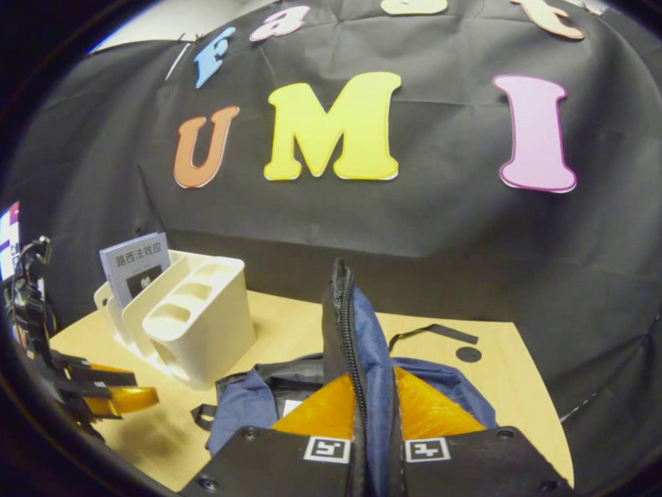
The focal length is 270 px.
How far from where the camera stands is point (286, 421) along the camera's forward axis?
0.266ft

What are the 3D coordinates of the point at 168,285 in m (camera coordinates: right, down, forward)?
(-0.339, 0.073, 0.466)

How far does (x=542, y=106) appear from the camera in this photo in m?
0.33

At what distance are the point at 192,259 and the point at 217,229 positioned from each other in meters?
0.24

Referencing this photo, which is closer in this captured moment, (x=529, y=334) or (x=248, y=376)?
(x=248, y=376)

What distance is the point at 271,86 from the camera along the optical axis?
2.024 ft

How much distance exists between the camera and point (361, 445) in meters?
0.07

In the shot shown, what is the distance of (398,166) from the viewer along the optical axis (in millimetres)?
518

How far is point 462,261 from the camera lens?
505mm

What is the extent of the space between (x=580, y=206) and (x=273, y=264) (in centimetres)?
75.2

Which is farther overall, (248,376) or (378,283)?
(378,283)

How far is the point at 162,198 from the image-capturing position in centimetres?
87.7

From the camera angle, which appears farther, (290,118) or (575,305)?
(290,118)

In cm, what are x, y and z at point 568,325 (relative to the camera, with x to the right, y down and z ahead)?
(54.4, 18.9, 40.4)

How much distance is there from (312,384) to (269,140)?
64.1 centimetres

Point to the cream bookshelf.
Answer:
[185,316]

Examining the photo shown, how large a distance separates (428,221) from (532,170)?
0.809 feet

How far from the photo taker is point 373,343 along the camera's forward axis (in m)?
0.13
